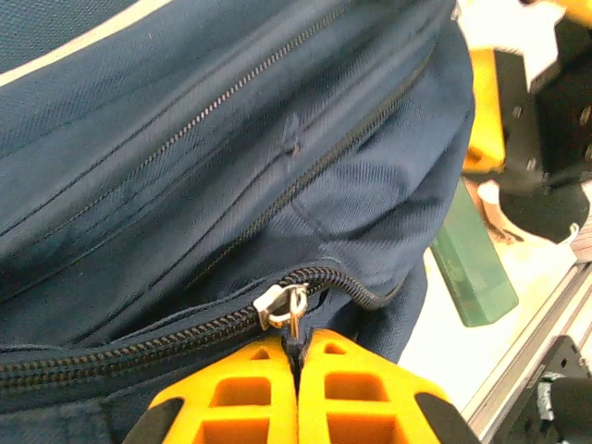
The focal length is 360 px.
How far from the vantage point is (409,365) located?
30.5 centimetres

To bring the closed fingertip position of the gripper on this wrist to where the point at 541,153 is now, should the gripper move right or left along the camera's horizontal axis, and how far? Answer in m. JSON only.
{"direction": "right", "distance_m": 0.107}

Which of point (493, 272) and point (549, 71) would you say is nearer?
point (549, 71)

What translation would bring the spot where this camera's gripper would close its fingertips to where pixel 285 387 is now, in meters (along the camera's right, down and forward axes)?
(-0.002, -0.004, -0.028)

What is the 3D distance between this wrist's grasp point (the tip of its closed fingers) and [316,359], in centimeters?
1.9

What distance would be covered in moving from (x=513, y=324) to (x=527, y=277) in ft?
0.26

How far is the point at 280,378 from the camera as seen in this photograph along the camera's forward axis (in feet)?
0.23

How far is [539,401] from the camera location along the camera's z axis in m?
0.36

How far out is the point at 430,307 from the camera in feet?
1.12

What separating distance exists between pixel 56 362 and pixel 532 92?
20.5cm

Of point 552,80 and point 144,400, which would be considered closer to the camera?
point 144,400

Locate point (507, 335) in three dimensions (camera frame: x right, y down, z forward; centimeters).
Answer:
(23.3, 12.5, 38.6)

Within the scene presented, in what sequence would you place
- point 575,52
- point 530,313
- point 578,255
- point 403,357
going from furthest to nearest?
1. point 578,255
2. point 530,313
3. point 403,357
4. point 575,52

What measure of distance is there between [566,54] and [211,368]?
18.1 centimetres

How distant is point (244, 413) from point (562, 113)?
0.17 metres

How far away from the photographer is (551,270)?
0.48 meters

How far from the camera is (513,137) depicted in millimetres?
154

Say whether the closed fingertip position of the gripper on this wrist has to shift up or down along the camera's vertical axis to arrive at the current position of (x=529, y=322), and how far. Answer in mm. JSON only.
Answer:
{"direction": "down", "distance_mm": 85}

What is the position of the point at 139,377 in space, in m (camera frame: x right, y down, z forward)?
(-0.036, 0.037, 0.083)

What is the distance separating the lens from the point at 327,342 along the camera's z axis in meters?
0.08

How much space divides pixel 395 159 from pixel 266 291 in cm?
6.0

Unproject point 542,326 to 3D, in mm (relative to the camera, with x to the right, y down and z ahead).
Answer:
(299, 128, 426)

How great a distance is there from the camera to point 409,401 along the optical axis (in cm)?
6.0

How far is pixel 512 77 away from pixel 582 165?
0.05 meters

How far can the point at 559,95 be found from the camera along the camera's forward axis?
15.2 centimetres

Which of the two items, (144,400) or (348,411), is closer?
(348,411)

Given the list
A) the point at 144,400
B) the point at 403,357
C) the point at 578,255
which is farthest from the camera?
the point at 578,255
